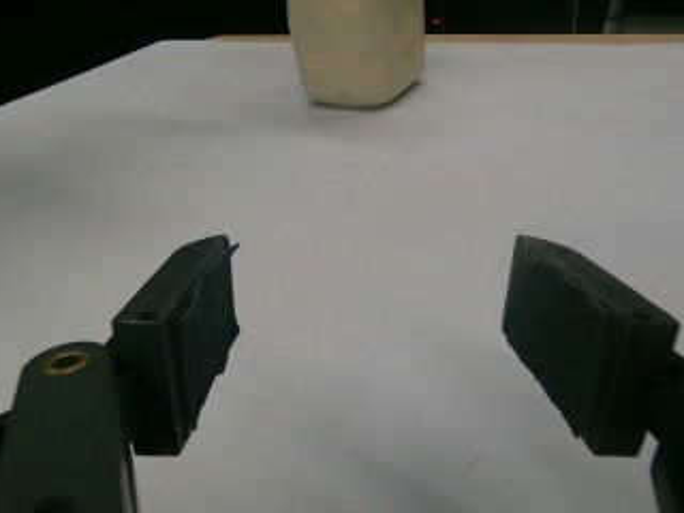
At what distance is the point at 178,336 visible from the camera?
0.072 m

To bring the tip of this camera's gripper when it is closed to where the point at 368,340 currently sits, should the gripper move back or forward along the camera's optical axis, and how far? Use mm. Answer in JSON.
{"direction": "forward", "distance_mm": 59}

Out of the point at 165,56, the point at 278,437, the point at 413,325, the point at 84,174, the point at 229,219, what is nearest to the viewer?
the point at 278,437

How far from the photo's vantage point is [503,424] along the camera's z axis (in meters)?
0.140

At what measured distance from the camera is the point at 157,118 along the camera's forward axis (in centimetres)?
40.2

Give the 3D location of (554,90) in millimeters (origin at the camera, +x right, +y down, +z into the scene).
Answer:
(147, -115, 323)

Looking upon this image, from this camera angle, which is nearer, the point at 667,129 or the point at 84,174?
the point at 667,129

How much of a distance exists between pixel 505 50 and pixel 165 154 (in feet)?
0.990

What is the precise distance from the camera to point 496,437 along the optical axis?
137 mm

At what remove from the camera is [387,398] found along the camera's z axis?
0.152 meters

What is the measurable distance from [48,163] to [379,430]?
0.348 metres

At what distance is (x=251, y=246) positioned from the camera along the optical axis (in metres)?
0.229

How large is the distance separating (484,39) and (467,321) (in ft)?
1.301

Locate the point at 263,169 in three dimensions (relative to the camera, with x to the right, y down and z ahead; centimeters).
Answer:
(-4.9, -5.5, 29.3)

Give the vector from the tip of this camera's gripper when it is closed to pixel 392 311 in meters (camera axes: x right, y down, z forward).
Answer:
(0.013, 0.015, 0.070)

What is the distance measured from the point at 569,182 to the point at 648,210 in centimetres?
3.8

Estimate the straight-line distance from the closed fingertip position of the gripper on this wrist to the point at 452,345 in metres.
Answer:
0.067

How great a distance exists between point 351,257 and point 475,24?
5.377 ft

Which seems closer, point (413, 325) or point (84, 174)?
point (413, 325)

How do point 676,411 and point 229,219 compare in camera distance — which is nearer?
point 676,411

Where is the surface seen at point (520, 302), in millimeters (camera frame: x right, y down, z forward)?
(37, 10, 98)

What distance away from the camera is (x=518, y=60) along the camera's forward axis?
0.381 m

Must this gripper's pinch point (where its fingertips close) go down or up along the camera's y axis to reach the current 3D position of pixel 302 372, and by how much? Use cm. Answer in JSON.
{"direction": "down", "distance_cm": 3.5}

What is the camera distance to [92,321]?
20.3 centimetres

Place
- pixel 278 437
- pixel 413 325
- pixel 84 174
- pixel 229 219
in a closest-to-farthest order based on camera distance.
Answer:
pixel 278 437 → pixel 413 325 → pixel 229 219 → pixel 84 174

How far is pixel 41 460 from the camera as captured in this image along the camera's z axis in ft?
0.162

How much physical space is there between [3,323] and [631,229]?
0.284 meters
